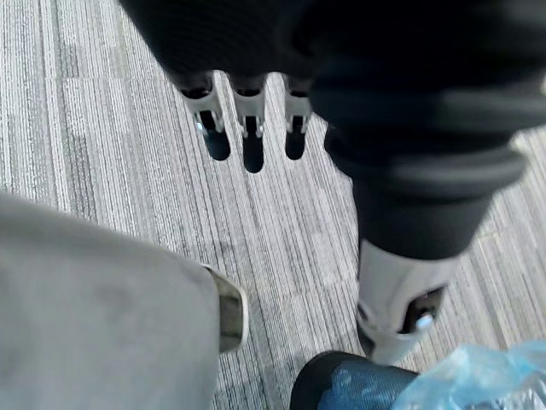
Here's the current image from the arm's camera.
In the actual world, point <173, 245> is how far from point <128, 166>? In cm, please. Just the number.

14.3

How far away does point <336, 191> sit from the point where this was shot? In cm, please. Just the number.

55.0

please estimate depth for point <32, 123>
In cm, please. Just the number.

37.3

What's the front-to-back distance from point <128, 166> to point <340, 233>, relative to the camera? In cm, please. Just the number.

12.0

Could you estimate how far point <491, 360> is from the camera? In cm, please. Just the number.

26.0

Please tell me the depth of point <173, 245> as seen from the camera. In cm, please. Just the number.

40.2

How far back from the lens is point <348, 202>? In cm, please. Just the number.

55.5

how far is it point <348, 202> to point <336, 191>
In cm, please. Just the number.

3.5

